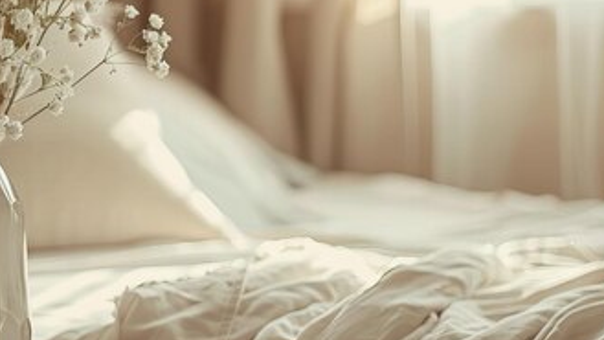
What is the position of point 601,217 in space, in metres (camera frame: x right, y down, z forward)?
(0.47, 0.08, 2.49)

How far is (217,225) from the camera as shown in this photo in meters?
2.39

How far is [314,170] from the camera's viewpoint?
3342 mm

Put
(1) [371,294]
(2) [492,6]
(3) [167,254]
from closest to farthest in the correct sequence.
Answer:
1. (1) [371,294]
2. (3) [167,254]
3. (2) [492,6]

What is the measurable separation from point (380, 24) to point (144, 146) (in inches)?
42.0

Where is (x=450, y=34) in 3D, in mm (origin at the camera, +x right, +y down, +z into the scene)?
(312, -285, 3260)

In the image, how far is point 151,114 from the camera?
2552mm

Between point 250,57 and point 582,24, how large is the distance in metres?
0.76

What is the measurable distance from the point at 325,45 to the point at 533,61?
0.46 meters

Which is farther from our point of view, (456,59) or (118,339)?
(456,59)

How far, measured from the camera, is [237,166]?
2.74 metres

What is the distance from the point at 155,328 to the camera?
1.57 meters

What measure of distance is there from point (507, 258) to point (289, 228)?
68 cm

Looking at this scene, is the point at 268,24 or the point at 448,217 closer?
the point at 448,217

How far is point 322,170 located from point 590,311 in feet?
6.63

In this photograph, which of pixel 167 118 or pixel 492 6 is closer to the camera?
pixel 167 118

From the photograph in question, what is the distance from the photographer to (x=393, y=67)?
11.2ft

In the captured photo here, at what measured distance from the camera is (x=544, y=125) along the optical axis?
3278 millimetres

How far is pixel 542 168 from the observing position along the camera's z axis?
329cm

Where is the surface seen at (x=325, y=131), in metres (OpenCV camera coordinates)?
(0.05, -0.09, 3.46)

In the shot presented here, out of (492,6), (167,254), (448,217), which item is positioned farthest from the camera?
(492,6)

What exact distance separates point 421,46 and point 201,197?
1036 millimetres

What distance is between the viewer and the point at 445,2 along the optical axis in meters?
3.24
